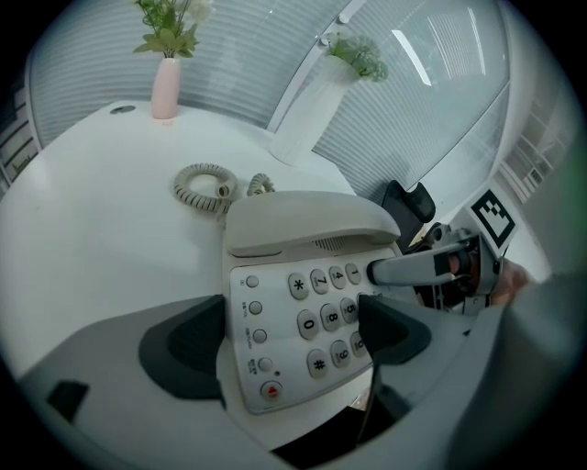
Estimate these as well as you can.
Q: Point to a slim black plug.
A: slim black plug not found
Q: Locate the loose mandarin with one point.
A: loose mandarin not visible
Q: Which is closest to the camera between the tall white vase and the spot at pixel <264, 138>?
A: the tall white vase
